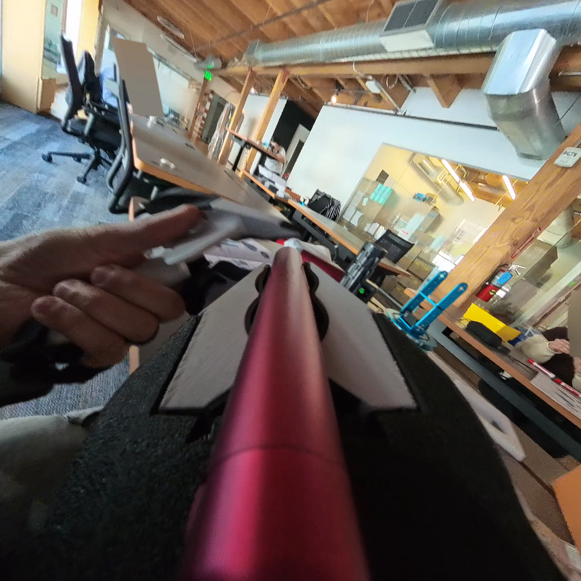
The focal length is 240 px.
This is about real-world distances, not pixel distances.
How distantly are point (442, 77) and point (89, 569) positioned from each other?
5497 mm

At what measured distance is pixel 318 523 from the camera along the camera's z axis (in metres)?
0.041

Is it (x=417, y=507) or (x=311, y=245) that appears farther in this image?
(x=311, y=245)

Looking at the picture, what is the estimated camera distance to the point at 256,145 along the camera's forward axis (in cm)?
374.1

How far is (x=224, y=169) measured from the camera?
191.8cm

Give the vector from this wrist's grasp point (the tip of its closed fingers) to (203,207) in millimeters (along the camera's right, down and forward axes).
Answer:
(-56, -39, 7)

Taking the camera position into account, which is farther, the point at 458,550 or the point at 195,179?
the point at 195,179

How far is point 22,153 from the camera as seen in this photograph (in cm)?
217.0

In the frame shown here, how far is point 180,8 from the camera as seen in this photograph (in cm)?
498.5

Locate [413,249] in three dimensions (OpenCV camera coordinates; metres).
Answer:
(2.215, -0.740, 4.401)

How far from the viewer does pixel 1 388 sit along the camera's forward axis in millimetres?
141

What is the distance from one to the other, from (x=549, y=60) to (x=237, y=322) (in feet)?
11.216

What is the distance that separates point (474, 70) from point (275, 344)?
420.8 cm

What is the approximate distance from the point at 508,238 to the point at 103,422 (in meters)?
2.936

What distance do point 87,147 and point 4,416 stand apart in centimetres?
369.8

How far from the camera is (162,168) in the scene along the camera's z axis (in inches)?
36.77

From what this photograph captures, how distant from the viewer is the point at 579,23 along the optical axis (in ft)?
5.745

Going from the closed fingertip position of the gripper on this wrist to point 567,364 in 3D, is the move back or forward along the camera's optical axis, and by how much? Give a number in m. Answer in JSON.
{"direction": "forward", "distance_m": 1.423}

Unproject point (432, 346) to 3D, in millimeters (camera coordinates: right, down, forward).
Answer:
(286, 114, 491)

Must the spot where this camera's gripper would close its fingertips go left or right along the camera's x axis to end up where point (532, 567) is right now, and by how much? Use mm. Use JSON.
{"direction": "right", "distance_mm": 40}

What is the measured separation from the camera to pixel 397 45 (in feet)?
9.365

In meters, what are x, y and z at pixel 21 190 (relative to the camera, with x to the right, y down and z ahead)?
(-1.872, -0.698, 1.697)

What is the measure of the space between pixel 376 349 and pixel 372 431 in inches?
0.97

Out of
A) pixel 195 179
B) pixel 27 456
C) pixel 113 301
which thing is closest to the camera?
pixel 113 301

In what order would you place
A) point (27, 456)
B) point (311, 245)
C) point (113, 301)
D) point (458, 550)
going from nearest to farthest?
point (458, 550), point (113, 301), point (27, 456), point (311, 245)

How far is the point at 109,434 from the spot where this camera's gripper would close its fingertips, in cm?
11.5

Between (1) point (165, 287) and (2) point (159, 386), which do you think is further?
(1) point (165, 287)
